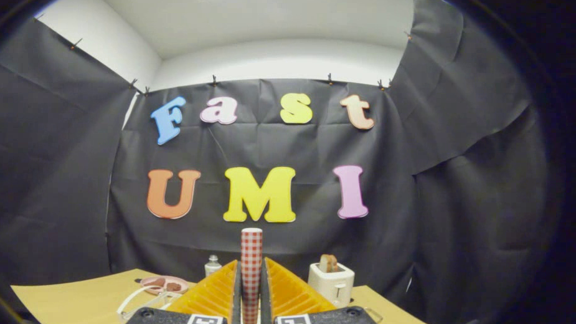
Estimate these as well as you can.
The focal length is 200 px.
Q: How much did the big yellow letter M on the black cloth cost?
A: I can't tell from the photo how much the letter M cost.
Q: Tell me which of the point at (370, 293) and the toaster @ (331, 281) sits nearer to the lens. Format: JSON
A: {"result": "toaster @ (331, 281)"}
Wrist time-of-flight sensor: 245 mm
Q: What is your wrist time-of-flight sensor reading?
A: 245 mm
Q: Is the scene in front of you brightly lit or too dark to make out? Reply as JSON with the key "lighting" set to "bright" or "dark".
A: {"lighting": "bright"}
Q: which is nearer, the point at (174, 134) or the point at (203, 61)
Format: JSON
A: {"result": "point at (174, 134)"}
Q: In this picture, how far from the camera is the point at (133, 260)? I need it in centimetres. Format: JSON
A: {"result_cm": 69.9}
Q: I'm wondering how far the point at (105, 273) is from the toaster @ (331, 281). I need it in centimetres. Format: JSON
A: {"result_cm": 116.1}
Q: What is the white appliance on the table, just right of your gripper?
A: A toaster
